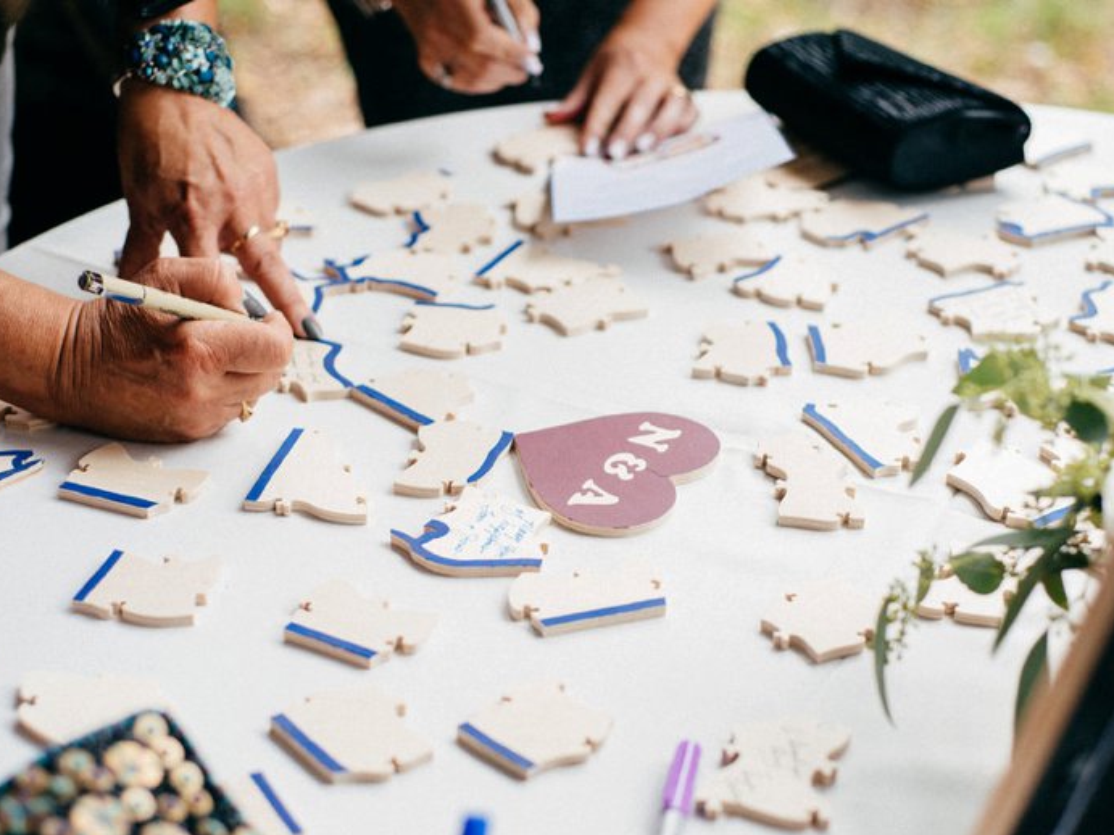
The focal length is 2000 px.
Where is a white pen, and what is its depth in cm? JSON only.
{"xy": [153, 299], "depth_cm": 107.1}
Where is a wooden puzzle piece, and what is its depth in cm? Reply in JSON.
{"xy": [615, 468], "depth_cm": 108.8}
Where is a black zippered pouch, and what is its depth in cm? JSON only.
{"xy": [887, 112], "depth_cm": 133.9}
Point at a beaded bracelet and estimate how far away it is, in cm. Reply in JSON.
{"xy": [182, 60], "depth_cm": 125.9}
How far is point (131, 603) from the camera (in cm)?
98.7
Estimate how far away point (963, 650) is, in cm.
99.2
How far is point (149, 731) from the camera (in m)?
0.855
